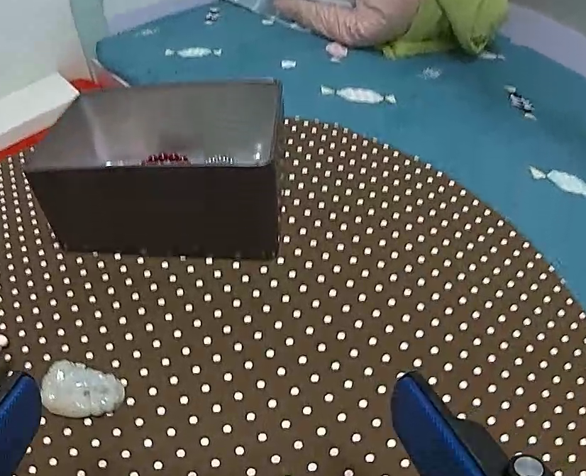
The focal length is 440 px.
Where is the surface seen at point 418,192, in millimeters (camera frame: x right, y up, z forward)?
(88, 31, 295)

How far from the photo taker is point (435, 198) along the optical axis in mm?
291

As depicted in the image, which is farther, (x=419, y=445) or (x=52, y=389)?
(x=52, y=389)

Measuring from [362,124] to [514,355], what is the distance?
73.5cm

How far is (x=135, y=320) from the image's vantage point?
222mm

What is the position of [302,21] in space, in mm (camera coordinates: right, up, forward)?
(52, 669, 1245)

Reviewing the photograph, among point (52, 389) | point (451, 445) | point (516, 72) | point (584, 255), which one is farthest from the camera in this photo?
point (516, 72)

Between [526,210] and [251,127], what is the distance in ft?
2.028

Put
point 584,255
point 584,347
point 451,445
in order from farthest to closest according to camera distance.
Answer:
point 584,255, point 584,347, point 451,445

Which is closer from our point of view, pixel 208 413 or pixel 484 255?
pixel 208 413

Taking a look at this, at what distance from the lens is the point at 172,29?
129.7 centimetres

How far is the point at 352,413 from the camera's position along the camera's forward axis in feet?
0.619

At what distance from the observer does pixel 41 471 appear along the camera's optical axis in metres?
0.158

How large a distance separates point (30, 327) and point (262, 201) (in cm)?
15.1

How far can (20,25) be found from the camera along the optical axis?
107.2cm

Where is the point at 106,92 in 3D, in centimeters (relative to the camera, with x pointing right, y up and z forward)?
(-12.6, 10.3, 27.2)

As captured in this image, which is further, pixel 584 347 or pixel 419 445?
pixel 584 347

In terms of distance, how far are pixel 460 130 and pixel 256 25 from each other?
0.769 metres

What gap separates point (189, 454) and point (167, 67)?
1.113 m

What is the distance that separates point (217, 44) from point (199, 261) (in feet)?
3.696

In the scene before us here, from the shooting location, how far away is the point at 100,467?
0.537ft

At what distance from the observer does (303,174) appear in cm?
30.9

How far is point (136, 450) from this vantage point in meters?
0.172
